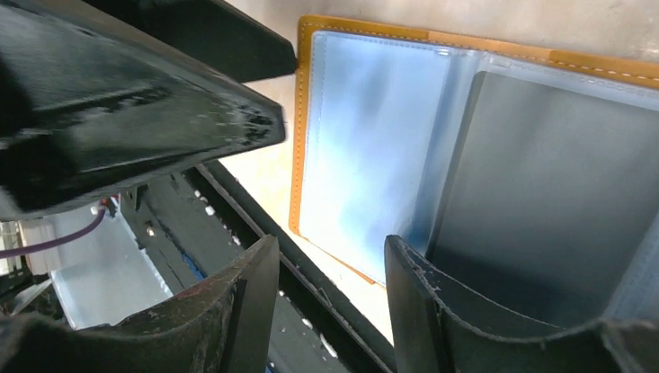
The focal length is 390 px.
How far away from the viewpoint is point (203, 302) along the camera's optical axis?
8.3cm

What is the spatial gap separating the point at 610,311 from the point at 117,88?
15.1 cm

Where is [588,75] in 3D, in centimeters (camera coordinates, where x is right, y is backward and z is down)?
(7.0, -10.2, -3.0)

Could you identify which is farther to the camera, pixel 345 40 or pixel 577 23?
pixel 345 40

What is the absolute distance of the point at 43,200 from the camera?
0.376 feet

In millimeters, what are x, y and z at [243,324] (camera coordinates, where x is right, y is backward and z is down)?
(-20, -92, 32)

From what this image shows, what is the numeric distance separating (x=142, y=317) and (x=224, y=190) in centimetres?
19.4

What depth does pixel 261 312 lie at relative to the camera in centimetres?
11.3

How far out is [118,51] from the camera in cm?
10.1

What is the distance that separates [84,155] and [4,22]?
38 mm

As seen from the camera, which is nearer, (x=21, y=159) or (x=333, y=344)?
(x=21, y=159)

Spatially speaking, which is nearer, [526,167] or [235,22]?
[526,167]

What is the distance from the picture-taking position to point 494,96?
0.12m

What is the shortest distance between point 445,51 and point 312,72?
0.206 feet

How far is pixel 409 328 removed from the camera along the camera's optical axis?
9.9 centimetres

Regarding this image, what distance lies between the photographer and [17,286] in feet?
4.14

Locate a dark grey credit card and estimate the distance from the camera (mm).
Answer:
[563, 196], 111 mm

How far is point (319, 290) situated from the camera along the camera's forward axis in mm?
212
